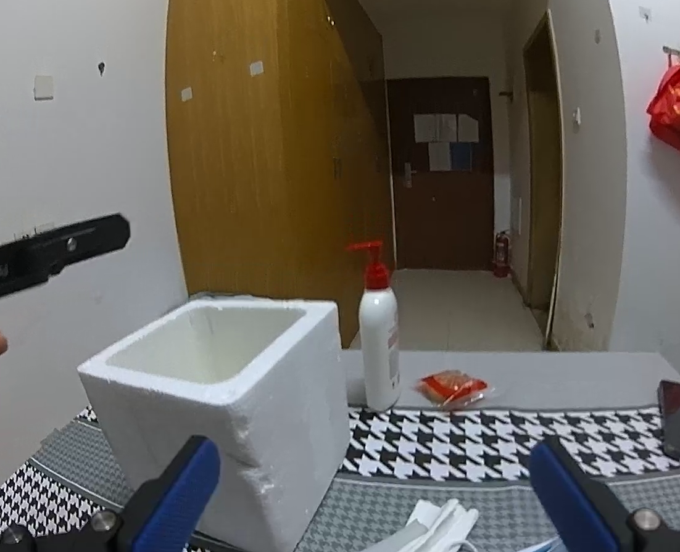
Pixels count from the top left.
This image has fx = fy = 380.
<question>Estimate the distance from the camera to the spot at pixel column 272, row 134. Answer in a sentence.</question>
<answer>The estimated depth of the spot at pixel column 272, row 134 from the camera is 4.7 ft.</answer>
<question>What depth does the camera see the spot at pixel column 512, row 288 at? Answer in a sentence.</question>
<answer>The estimated depth of the spot at pixel column 512, row 288 from the camera is 10.5 ft.</answer>
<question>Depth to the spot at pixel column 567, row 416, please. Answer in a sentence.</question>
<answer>The distance between the lens and the spot at pixel column 567, row 416 is 1.2 ft.</answer>
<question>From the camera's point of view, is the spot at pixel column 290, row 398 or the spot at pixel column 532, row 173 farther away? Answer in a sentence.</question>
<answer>Of the two, the spot at pixel column 532, row 173 and the spot at pixel column 290, row 398, the farther is the spot at pixel column 532, row 173.</answer>
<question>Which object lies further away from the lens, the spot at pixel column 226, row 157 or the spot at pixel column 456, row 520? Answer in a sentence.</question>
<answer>Measured from the camera, the farther of the spot at pixel column 226, row 157 and the spot at pixel column 456, row 520 is the spot at pixel column 226, row 157.</answer>
